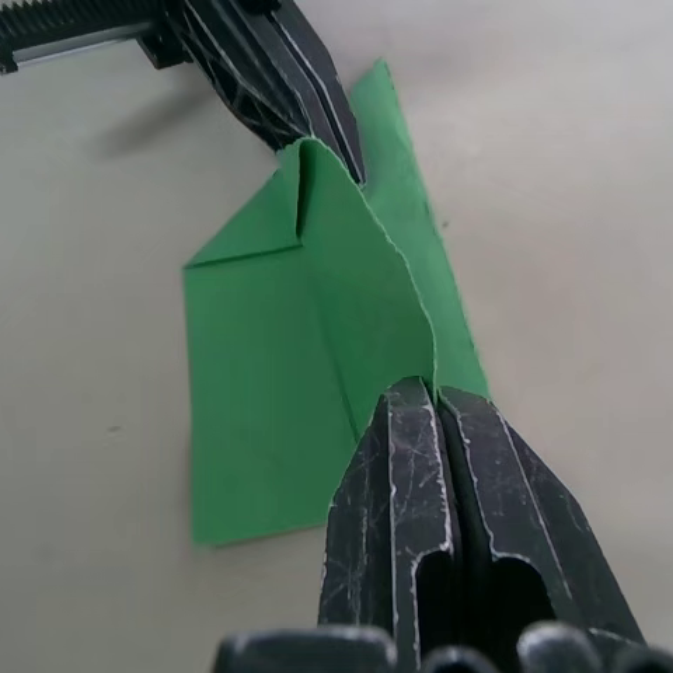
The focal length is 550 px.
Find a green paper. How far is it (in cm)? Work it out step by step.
Position in the image: (321, 297)
Endpoints: (188, 344), (447, 262)
Apparent span = sqrt((447 - 188)^2 + (344 - 262)^2) = 272 px
Actual span: about 7.4 cm
Depth = focal length * actual span / apparent span = 550 * 7.4 / 272 = 15.0 cm
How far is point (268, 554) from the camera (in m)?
0.124
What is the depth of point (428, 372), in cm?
10.8
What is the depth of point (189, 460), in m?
0.135
